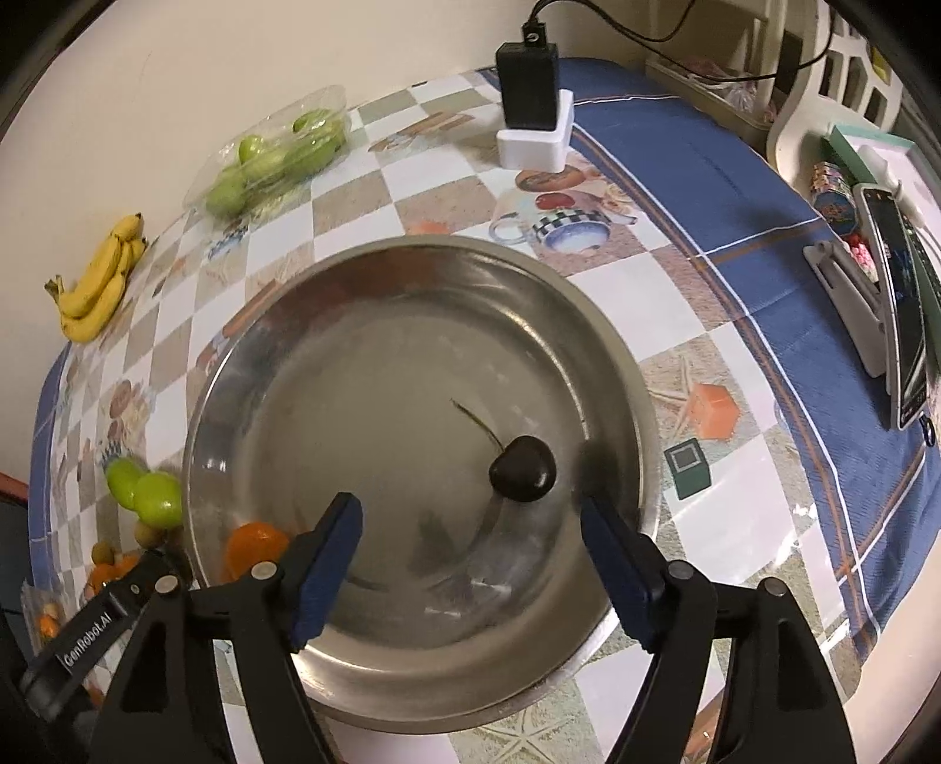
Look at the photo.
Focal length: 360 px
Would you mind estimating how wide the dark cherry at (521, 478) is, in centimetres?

2.8cm

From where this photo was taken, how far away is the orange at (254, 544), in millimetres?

139mm

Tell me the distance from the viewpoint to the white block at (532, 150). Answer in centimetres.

20.8cm

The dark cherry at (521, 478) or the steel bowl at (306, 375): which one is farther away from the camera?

the steel bowl

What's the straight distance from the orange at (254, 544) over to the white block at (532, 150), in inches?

11.6in

